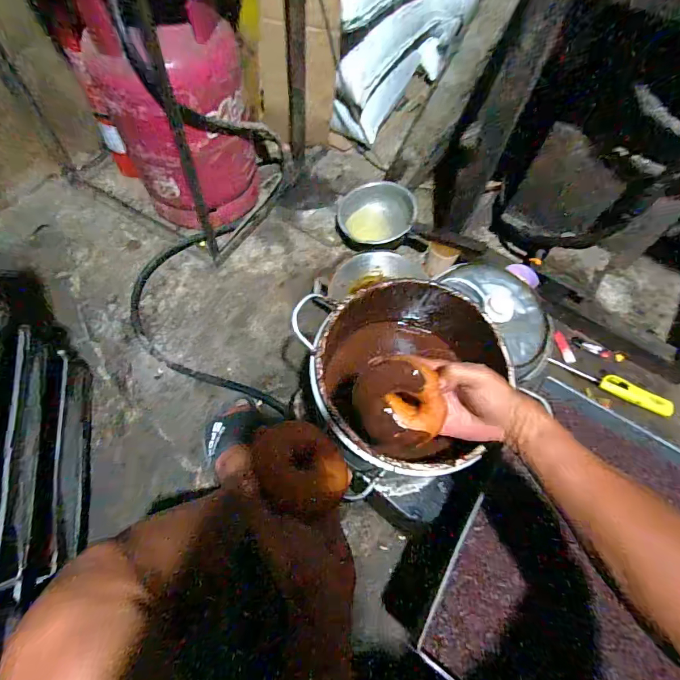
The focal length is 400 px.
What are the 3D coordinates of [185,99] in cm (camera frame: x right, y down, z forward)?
(-29.1, -45.3, 72.8)

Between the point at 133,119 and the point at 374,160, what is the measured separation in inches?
26.19

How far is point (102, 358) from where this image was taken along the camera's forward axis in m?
0.85

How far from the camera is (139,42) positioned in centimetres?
63.5

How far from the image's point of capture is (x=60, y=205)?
1.02 m

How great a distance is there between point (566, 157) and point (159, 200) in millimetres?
967

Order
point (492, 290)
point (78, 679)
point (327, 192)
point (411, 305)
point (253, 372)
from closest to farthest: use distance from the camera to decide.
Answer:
point (78, 679) < point (411, 305) < point (492, 290) < point (253, 372) < point (327, 192)

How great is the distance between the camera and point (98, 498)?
29.77 inches

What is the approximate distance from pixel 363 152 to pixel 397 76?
0.27 m

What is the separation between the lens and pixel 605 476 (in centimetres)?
36.3

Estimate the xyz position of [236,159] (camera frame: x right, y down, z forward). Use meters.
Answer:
(-0.244, -0.426, 0.919)

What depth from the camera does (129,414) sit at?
81.0 cm

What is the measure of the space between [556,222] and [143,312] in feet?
3.29

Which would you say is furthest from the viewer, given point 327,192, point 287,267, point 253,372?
point 327,192

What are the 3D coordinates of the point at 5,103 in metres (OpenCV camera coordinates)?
(-0.769, -0.545, 0.881)

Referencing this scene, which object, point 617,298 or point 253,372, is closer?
point 253,372

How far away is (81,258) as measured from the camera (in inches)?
38.01

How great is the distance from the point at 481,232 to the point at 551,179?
0.23m

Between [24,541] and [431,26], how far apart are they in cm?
157.3

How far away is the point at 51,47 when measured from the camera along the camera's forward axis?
2.927ft

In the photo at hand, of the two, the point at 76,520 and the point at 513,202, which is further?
the point at 513,202

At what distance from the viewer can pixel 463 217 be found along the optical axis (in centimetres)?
101.8

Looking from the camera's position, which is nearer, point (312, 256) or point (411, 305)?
point (411, 305)
